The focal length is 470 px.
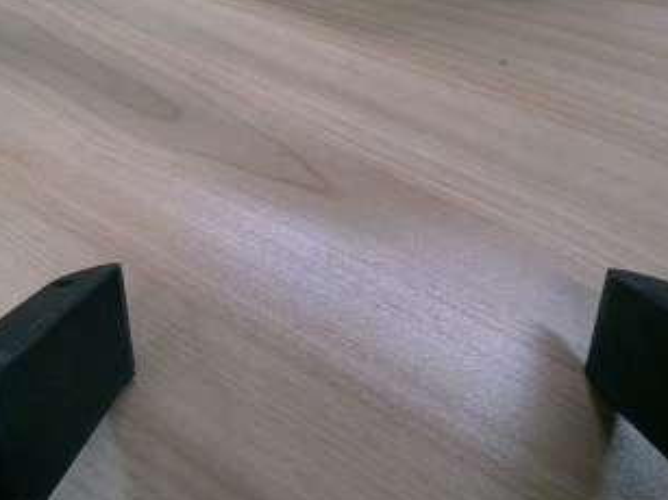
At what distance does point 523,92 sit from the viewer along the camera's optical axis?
5.39 inches

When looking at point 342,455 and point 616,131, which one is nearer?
point 342,455

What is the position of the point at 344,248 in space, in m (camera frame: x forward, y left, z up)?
(0.110, -0.002, 0.000)

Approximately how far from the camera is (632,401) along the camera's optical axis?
0.077 meters

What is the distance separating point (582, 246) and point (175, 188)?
99 mm

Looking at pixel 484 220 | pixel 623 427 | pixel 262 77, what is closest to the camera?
pixel 623 427

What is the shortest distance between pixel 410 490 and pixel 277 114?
0.317 ft

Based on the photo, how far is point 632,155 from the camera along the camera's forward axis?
0.415 ft

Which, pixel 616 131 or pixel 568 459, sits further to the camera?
pixel 616 131

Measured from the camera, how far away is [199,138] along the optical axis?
12.5 centimetres

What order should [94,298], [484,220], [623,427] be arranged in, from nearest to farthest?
[94,298]
[623,427]
[484,220]

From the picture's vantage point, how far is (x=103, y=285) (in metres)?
0.073

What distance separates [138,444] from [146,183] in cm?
6.2

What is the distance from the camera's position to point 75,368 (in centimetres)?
6.6

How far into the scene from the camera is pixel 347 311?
0.102 metres

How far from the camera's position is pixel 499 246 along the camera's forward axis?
4.38 inches

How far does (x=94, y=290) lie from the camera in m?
0.070

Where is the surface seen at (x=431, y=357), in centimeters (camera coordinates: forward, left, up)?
(9.8, -2.0, -2.2)

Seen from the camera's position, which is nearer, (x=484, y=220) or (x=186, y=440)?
(x=186, y=440)

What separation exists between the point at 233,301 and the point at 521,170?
7.9cm

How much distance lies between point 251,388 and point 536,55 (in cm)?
12.7

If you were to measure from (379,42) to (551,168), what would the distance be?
0.064 metres

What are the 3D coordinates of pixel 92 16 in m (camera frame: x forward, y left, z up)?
(0.149, 0.078, 0.076)
